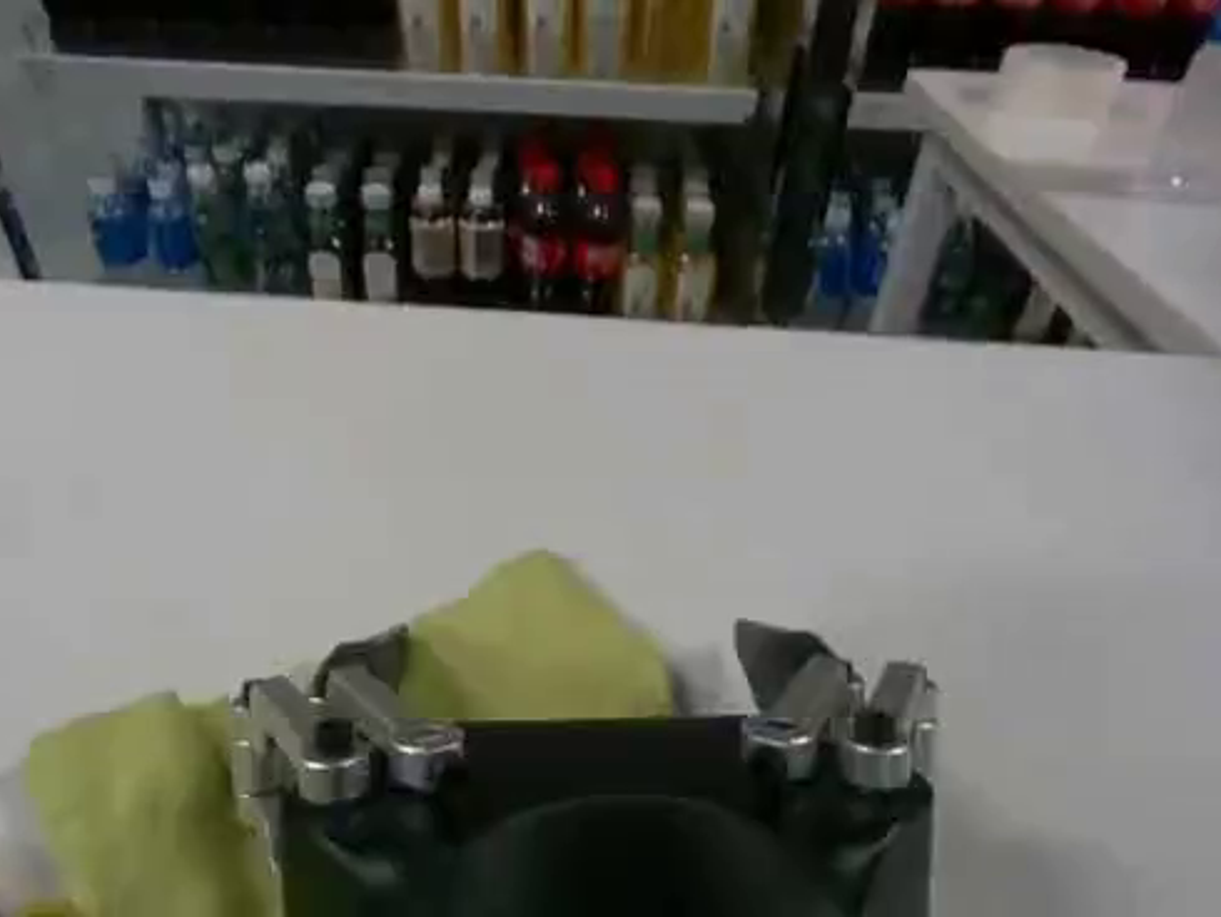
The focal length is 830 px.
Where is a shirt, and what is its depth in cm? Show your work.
Location: (529, 641)
Edges: (409, 635), (651, 635)
Size in pixels = 651 - 409 = 242 px
Physical size ~ 6.8 cm
Distance = focal length * physical size / size in pixels = 830 * 6.8 / 242 = 23.3 cm
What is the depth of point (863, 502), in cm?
28.6
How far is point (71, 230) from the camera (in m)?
1.126
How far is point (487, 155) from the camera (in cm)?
116.2
